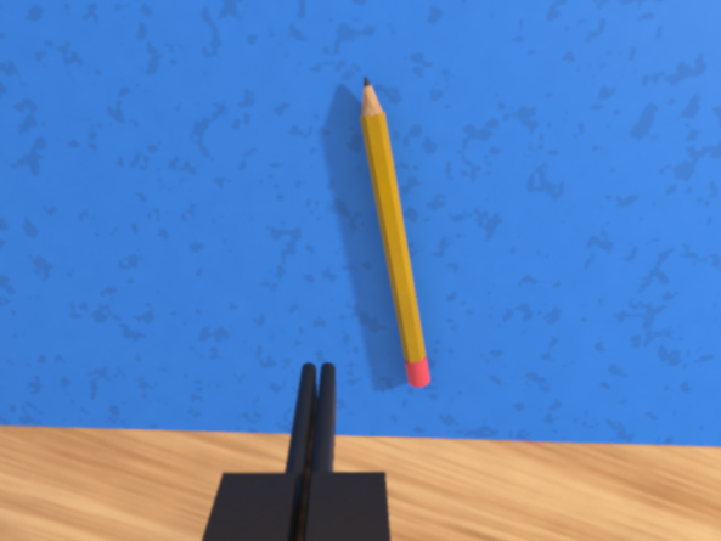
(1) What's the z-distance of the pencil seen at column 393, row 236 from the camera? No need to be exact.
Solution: 22 centimetres
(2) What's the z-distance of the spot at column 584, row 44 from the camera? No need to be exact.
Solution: 21 centimetres
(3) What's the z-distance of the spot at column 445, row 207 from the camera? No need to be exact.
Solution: 23 centimetres
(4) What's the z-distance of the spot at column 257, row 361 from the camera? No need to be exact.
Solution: 26 centimetres
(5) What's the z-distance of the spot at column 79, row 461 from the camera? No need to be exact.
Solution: 28 centimetres
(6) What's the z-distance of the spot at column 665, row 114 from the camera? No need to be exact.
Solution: 21 centimetres
